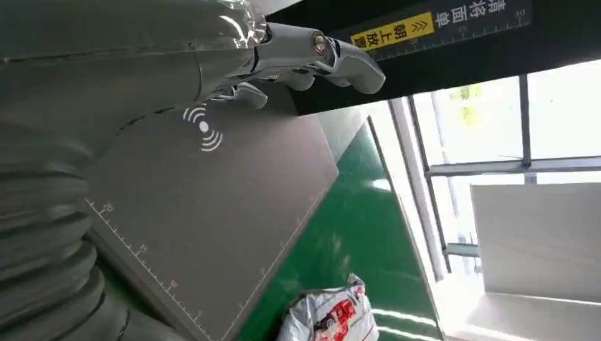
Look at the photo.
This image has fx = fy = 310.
Q1. Looking at this photo, is the point at (589, 46) farther from the camera than the point at (347, 99)?
A1. No.

Q2. depth check: the point at (472, 48) beyond the point at (129, 199)?
A2. Yes.

Q3. Distance of the point at (589, 46) relative to the point at (129, 199)? In cm, please.
A3. 43 cm.

Q4. What's the distance to the point at (93, 179) from the camera position? In cm, please.
A4. 25 cm.

Q5. In three-dimensional space, how far apart are the point at (347, 99) and the point at (571, 49)? In cm, please.
A5. 24 cm.

Q6. Which sits further from the lens, the point at (366, 21) or the point at (571, 49)?
A6. The point at (366, 21).

Q7. So how far is the point at (366, 21) from the point at (472, 48)? In cm, please.
A7. 12 cm.

